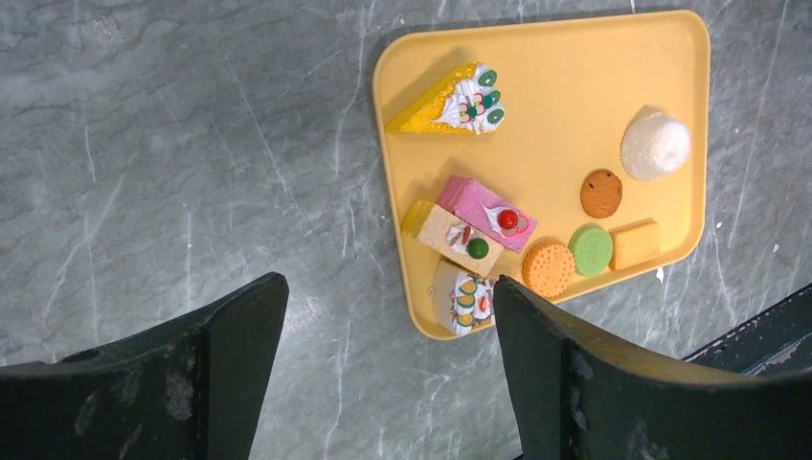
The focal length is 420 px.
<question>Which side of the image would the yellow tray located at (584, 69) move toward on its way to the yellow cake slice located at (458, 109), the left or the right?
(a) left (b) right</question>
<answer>(a) left</answer>
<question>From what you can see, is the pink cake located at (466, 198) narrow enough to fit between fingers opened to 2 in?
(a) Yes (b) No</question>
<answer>(a) Yes</answer>
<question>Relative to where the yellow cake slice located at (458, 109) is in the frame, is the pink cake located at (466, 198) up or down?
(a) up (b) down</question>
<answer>(b) down</answer>
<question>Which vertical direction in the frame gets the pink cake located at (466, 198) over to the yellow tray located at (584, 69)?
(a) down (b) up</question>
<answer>(b) up</answer>
